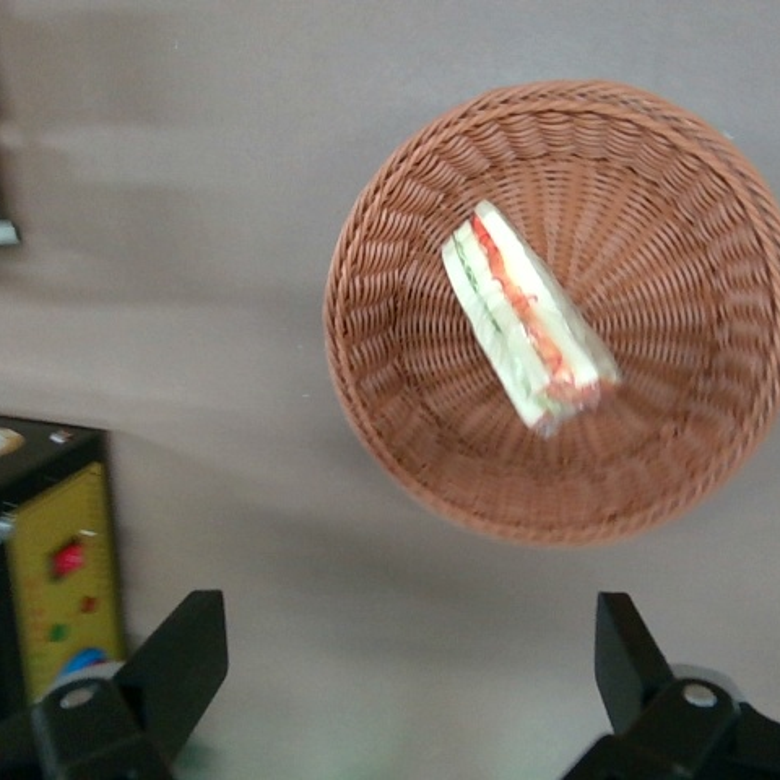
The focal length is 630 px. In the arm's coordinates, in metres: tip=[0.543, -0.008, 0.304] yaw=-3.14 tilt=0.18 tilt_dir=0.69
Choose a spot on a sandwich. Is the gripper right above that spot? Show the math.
Sandwich: pixel (528, 319)
Spot straight below the gripper: (501, 353)
Gap right in the picture ≈ 0.022 m
Gap up in the picture ≈ 0.040 m
Picture right, in the arm's axes = (cos(yaw), sin(yaw)) = (cos(-3.14), sin(-3.14)) = (-1.000, -0.002)
Picture up, in the arm's axes = (-sin(yaw), cos(yaw)) = (0.002, -1.000)
Move = gap right · picture right + gap up · picture up = 0.022 · (-1.000, -0.002) + 0.040 · (0.002, -1.000) = (-0.022, -0.040) m
Target = tip + move = (0.543, -0.008) + (-0.022, -0.040) = (0.521, -0.048) m
Length of the move = √((-0.022)² + (-0.040)²) = 0.046 m
Lined up (within 0.02 m)? 0.046 ≥ 0.02, so no
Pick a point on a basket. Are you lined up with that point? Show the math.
Basket: pixel (704, 195)
Spot straight below the gripper: (501, 353)
Gap right in the picture ≈ 0.123 m
Gap up in the picture ≈ 0.107 m
Picture right, in the arm's axes = (cos(yaw), sin(yaw)) = (cos(-3.14), sin(-3.14)) = (-1.000, -0.002)
Picture up, in the arm's axes = (-sin(yaw), cos(yaw)) = (0.002, -1.000)
Move = gap right · picture right + gap up · picture up = 0.123 · (-1.000, -0.002) + 0.107 · (0.002, -1.000) = (-0.123, -0.107) m
Target = tip + move = (0.543, -0.008) + (-0.123, -0.107) = (0.420, -0.115) m
Length of the move = √((-0.123)² + (-0.107)²) = 0.163 m
Lined up (within 0.02 m)? 0.163 ≥ 0.02, so no
